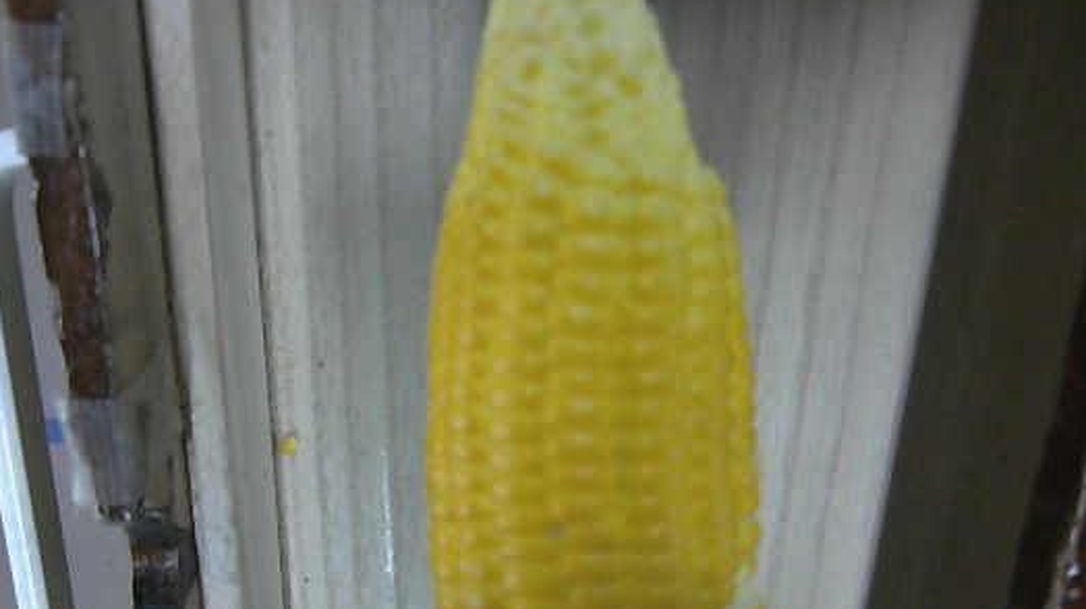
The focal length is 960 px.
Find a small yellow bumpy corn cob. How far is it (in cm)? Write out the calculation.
Location: (591, 438)
Endpoints: (430, 362), (749, 358)
Size in the image = sqrt((749 - 430)^2 + (362 - 358)^2) = 319 px
Real size: about 4.3 cm
Depth = focal length * real size / size in the image = 960 * 4.3 / 319 = 12.9 cm
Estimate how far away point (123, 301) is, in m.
0.167
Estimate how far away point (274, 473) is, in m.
0.201
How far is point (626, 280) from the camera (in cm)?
12.0
